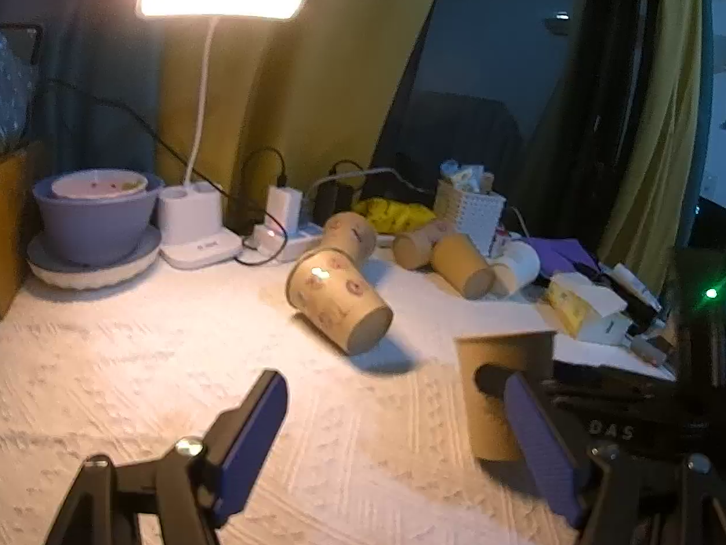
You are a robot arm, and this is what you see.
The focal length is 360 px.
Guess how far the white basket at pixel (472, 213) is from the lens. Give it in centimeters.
59.2 centimeters
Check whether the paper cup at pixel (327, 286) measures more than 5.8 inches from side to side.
no
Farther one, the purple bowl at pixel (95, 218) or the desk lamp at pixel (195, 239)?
the desk lamp
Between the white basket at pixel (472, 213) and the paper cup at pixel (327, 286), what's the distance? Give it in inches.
14.6 inches
